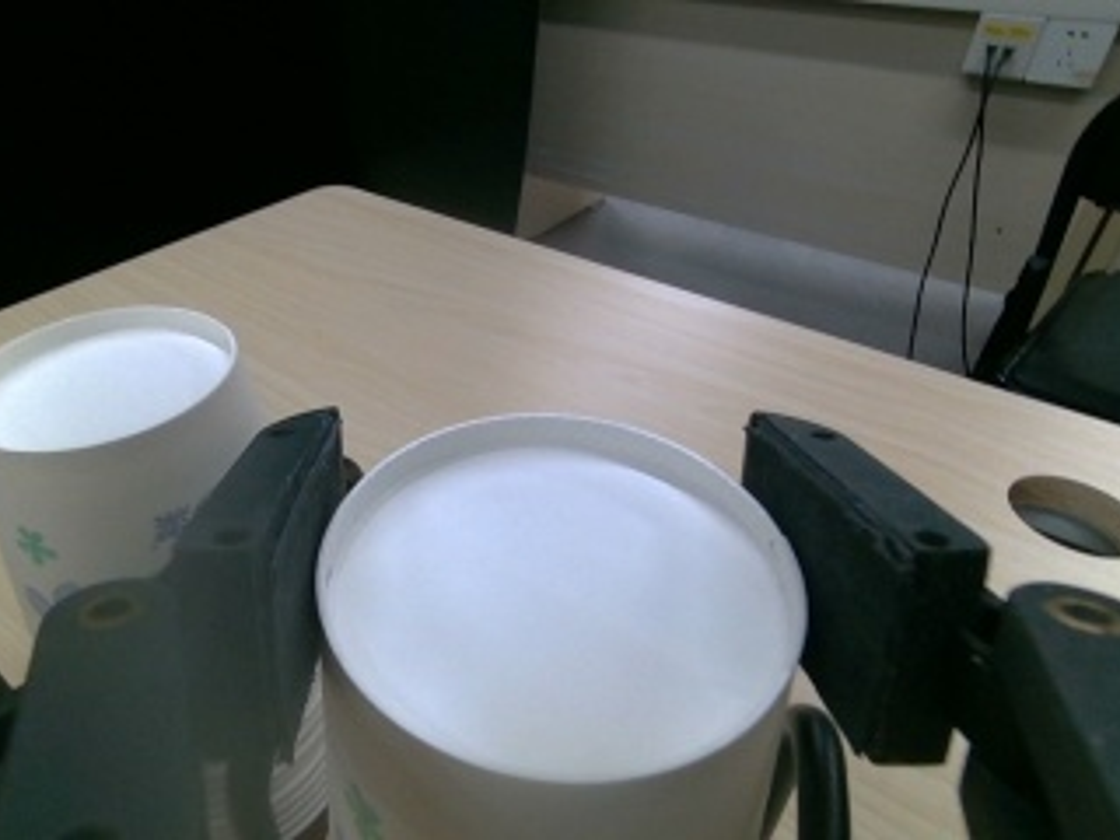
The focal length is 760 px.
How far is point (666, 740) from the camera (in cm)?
7.0
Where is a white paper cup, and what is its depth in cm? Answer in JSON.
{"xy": [561, 589], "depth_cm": 8.4}
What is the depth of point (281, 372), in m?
0.416
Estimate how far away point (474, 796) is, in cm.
6.8
